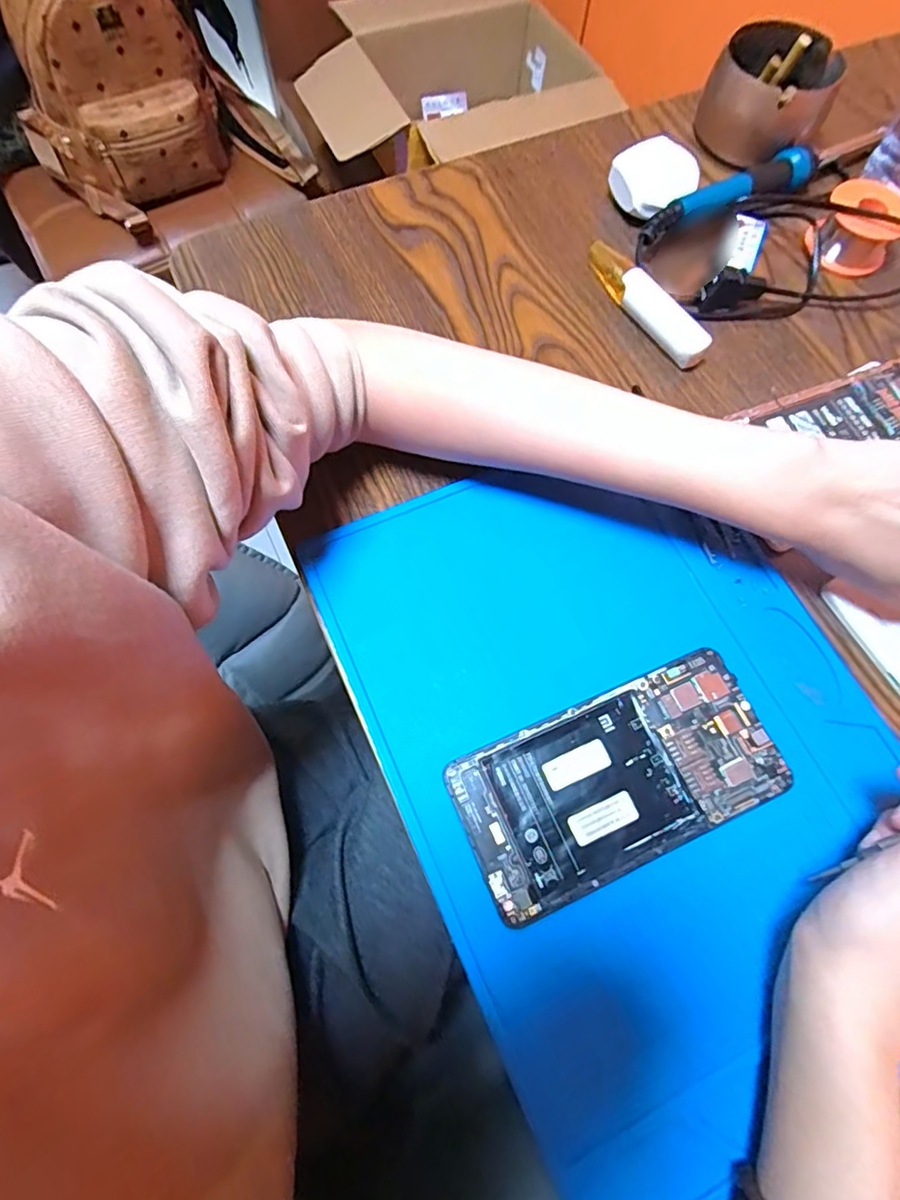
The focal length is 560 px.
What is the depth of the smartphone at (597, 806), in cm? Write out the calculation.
Edges: (473, 852), (757, 718)
True span across the line of sight ≈ 14.5 cm
Apparent span = √((757 − 473)² + (852 − 718)²) = 314 px
Depth = focal length × true span / apparent span = 560 × 14.5 / 314 = 25.9 cm
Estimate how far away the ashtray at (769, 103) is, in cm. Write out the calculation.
Edges: (799, 23), (736, 169)
True span across the line of sight ≈ 11.5 cm
Apparent span = √((799 − 736)² + (169 − 23)²) = 159 px
Depth = focal length × true span / apparent span = 560 × 11.5 / 159 = 40.5 cm
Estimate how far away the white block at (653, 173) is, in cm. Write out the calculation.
Edges: (613, 203), (692, 154)
True span across the line of sight ≈ 6.4 cm
Apparent span = √((692 − 613)² + (203 − 154)²) = 93 px
Depth = focal length × true span / apparent span = 560 × 6.4 / 93 = 38.5 cm
